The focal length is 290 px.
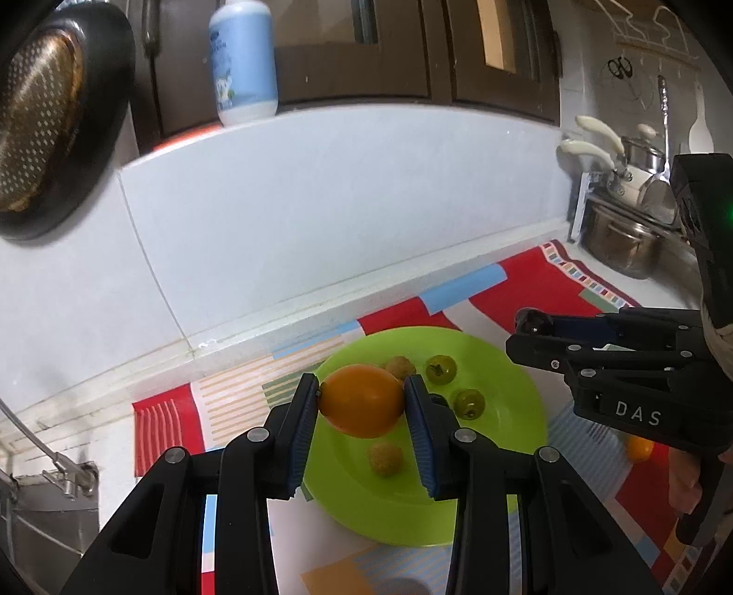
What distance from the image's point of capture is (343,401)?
104 millimetres

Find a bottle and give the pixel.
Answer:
(243, 58)

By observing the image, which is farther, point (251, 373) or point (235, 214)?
point (251, 373)

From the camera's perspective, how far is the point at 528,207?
42.2 centimetres

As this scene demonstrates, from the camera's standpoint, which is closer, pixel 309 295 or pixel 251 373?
pixel 251 373

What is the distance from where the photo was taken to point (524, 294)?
1.208ft

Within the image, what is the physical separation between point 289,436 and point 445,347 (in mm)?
233

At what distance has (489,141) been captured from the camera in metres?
0.316

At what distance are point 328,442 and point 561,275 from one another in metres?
0.441

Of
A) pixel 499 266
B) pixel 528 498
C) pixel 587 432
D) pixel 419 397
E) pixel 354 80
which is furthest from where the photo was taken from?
pixel 499 266

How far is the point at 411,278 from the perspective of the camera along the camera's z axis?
35.0 centimetres

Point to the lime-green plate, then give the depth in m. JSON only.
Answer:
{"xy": [514, 440], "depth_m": 0.193}

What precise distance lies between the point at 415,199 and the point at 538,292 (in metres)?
0.233

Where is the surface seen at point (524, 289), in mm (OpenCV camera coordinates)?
(233, -14, 377)

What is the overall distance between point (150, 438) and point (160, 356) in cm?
9.1

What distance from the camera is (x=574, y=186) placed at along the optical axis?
1.549 feet

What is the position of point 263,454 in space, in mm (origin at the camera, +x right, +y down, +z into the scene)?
(-29, 45, 69)

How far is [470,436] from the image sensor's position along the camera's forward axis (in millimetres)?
75

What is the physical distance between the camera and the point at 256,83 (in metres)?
0.184
